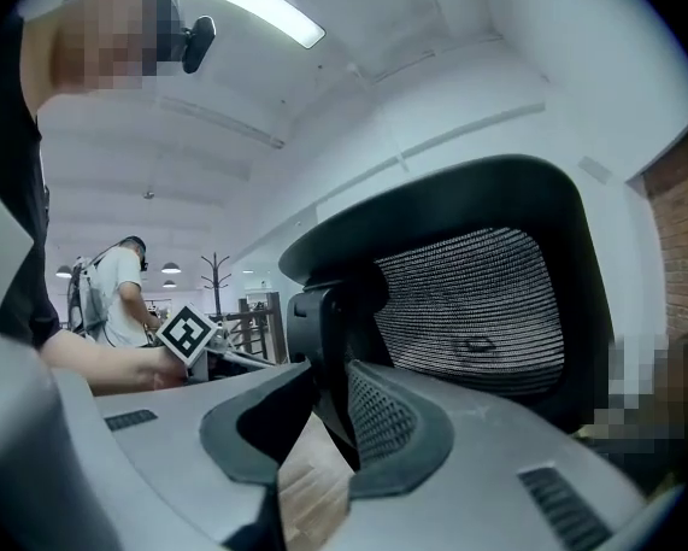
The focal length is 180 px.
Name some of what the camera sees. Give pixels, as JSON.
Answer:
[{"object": "standing person", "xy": [123, 286]}]

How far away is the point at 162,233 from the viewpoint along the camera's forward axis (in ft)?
12.180

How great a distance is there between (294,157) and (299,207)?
31.39 inches

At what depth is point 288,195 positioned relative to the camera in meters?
2.236

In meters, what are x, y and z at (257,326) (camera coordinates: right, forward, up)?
(-1.307, 2.521, -0.776)

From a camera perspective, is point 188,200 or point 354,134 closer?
point 354,134

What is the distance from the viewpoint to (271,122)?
1.926 metres

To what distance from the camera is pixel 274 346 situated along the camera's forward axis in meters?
2.721

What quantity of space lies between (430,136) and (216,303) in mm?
2616

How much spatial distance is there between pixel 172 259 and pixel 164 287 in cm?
89.2

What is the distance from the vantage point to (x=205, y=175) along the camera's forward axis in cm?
263.3

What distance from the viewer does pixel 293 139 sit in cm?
217.4

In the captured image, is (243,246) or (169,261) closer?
(243,246)

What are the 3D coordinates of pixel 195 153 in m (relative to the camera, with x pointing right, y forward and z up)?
(-2.405, 2.093, 2.026)

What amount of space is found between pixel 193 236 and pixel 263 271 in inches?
115.06

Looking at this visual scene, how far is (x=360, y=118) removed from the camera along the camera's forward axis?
1529 mm

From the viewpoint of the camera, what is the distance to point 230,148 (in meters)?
2.293

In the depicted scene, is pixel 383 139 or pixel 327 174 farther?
pixel 327 174
